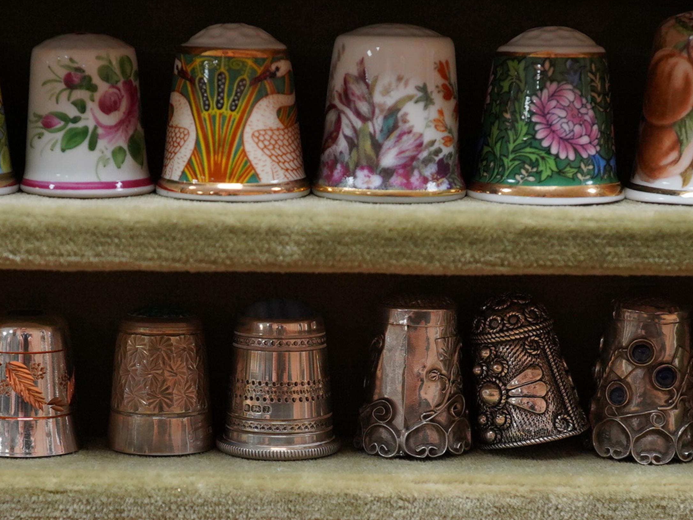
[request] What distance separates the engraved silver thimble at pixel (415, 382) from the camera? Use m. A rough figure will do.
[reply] Its depth is about 0.27 m.
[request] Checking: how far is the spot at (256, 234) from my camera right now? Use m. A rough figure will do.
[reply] It's about 0.25 m away.
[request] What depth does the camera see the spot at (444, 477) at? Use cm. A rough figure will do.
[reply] 26 cm, roughly.
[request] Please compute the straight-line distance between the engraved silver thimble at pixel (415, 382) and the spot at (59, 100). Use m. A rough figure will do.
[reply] They're about 0.07 m apart.
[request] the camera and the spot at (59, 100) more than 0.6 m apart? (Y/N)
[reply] N
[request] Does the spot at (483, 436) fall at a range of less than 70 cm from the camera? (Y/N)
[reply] Y
